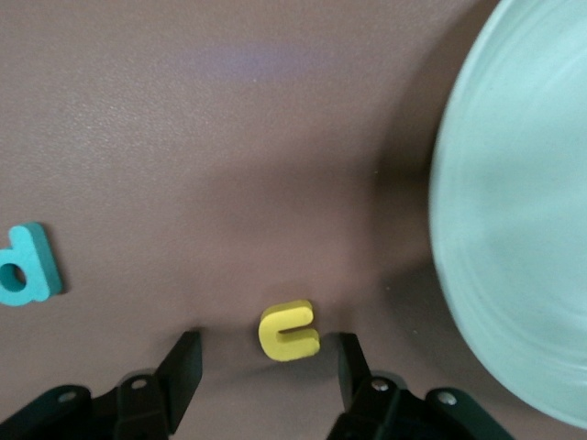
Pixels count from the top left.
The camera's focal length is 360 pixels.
(1) Should a person facing the camera turn right to look at the blue g-like letter seen at (29, 254)? Return JSON.
Solution: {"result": "yes"}
(2) If you cut out the blue g-like letter seen at (29, 254) and the small yellow foam letter seen at (290, 346) and pasted them in a row reversing their left-to-right order, which would be leftmost, the small yellow foam letter seen at (290, 346) or the blue g-like letter seen at (29, 254)? Return JSON.
Solution: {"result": "the small yellow foam letter"}
(3) In OpenGL-style texture coordinates with v = 0 at the bottom of the image, which has the smaller v, the small yellow foam letter seen at (290, 346) or the blue g-like letter seen at (29, 254)? Return JSON.
Solution: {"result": "the small yellow foam letter"}
